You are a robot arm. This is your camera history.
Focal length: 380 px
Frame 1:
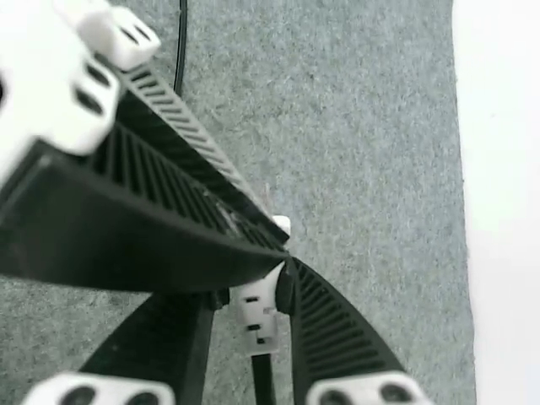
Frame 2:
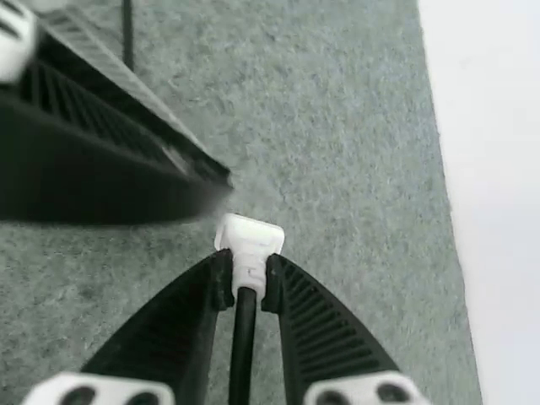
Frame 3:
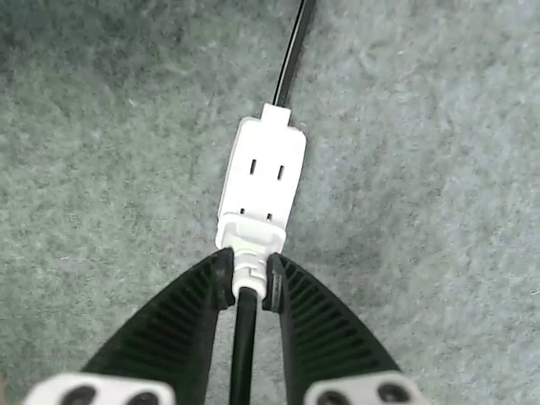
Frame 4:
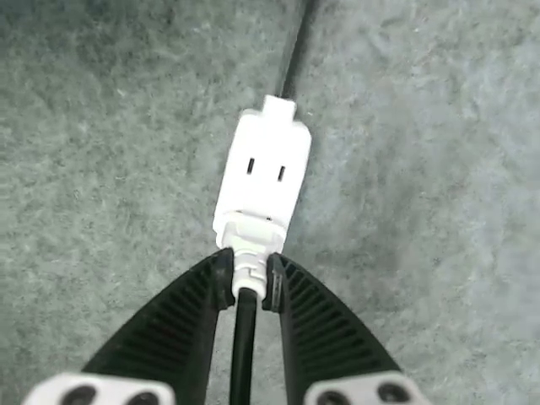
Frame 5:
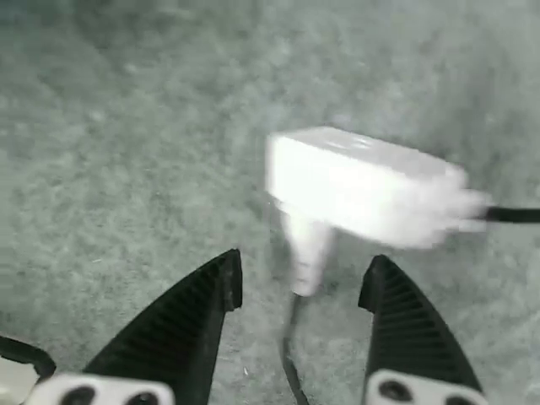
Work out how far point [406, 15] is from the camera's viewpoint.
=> 11.5 centimetres.
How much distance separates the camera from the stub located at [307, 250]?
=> 15.3 centimetres.
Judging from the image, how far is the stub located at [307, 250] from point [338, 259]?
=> 1.4 centimetres.
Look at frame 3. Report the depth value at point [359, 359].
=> 8.4 centimetres.
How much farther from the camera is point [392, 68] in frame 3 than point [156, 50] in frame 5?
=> 5.2 centimetres.
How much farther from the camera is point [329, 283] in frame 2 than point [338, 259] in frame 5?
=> 20.3 centimetres.
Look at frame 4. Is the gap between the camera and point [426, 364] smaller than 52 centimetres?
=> Yes.
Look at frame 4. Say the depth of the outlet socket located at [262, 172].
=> 14.5 centimetres.
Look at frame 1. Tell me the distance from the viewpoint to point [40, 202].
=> 5.2 centimetres.
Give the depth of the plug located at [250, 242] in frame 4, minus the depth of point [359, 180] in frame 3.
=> -5.1 centimetres.
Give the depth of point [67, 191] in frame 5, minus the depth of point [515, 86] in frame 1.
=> -27.6 centimetres.
